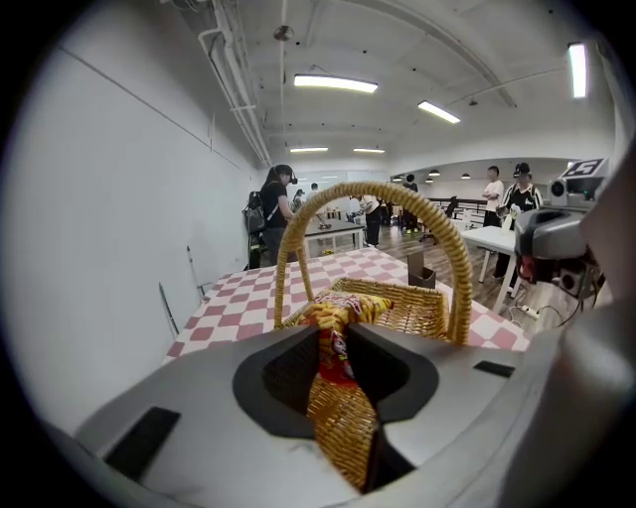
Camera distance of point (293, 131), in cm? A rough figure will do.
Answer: It's about 379 centimetres away.
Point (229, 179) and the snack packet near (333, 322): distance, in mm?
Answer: Straight line: 3121 millimetres.
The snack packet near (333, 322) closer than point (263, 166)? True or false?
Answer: true
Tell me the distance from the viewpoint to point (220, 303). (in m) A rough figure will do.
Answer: It's roughly 0.52 metres from the lens.
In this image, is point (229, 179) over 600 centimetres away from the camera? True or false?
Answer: false
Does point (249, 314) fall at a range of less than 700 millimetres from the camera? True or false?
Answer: true
